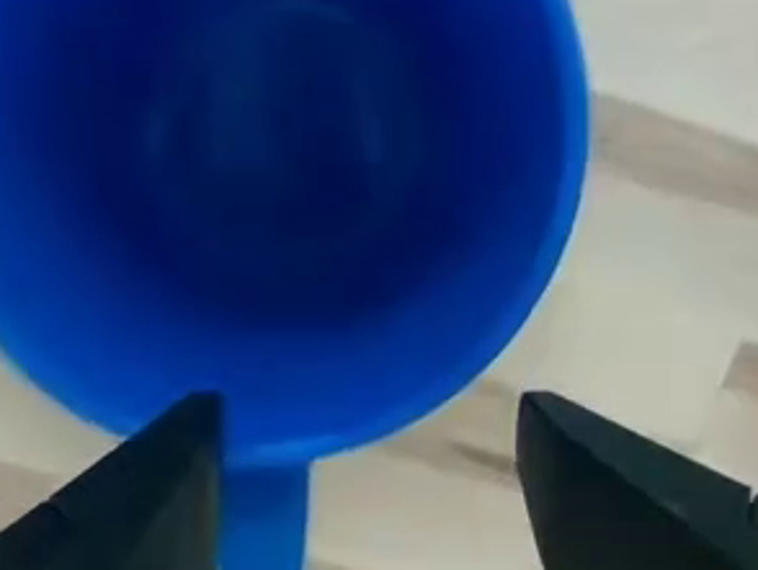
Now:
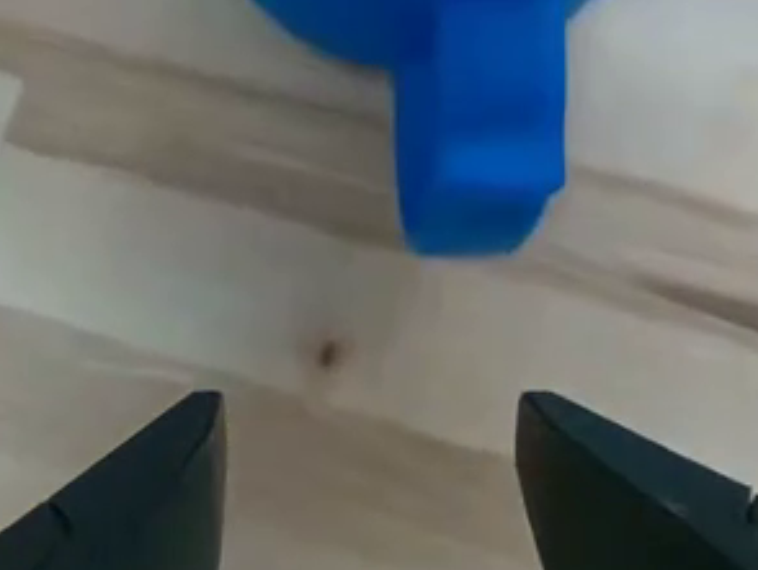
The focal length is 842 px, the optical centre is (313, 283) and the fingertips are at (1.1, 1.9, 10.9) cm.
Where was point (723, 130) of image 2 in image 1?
[537, 333]
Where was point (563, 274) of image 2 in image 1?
[402, 447]
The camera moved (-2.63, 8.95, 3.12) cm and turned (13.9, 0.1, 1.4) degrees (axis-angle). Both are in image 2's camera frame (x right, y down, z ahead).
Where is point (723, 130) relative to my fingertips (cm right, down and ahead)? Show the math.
In image 1: (537, 333)
Lens distortion: small
Without the rotation = (537, 333) rotated by (-13.9, -0.1, -1.4) degrees = (549, 539)
Parallax in y = 539 − 130 = 409 px
Pixels from centre = 539 − 283 = 256 px
Depth = (focal length × move down − pixels from centre × move ahead) ÷ parallax = (842 × 8.95 − 256 × 3.12) ÷ 409 = (7535.9 − 798.72) ÷ 409 = 6737.18 ÷ 409 = 16.5 cm
Right of the camera = (x − centre x) × depth ÷ focal length = (723 − 313) × 16.5 ÷ 842 = 8.0 cm
Down from the camera = (y − centre y) × depth ÷ focal length = (130 − 283) × 16.5 ÷ 842 = -3.0 cm
From the fingertips = (right, down, depth) − fingertips = (8.0, -3.0, 16.5) − (1.1, 1.9, 10.9) = (6.9, -4.9, 5.6) cm
If I closed now, would that point be between the fingertips? no
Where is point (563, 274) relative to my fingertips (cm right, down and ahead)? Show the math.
In image 1: (402, 447)
Lens distortion: small
Without the rotation = (402, 447) rotated by (-13.9, -0.1, -1.4) degrees = (415, 672)
Parallax in y = 672 − 274 = 398 px
Pixels from centre = 672 − 283 = 389 px
Depth = (focal length × move down − pixels from centre × move ahead) ÷ parallax = (842 × 8.95 − 389 × 3.12) ÷ 398 = (7535.9 − 1213.68) ÷ 398 = 6322.22 ÷ 398 = 15.9 cm
Right of the camera = (x − centre x) × depth ÷ focal length = (563 − 313) × 15.9 ÷ 842 = 4.7 cm
Down from the camera = (y − centre y) × depth ÷ focal length = (274 − 283) × 15.9 ÷ 842 = -0.2 cm
From the fingertips = (right, down, depth) − fingertips = (4.7, -0.2, 15.9) − (1.1, 1.9, 10.9) = (3.6, -2.1, 5.0) cm
If I closed now, would that point be between the fingertips? no
